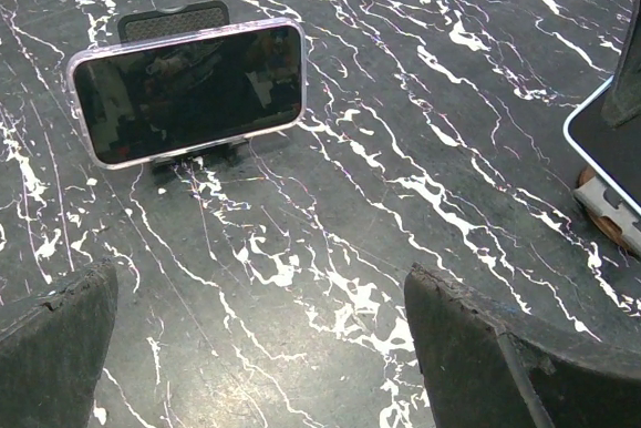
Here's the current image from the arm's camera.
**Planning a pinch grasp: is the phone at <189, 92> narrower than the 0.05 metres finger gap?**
nope

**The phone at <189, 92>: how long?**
I'd say 0.150 metres.

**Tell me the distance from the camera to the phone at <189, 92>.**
About 0.304 metres.

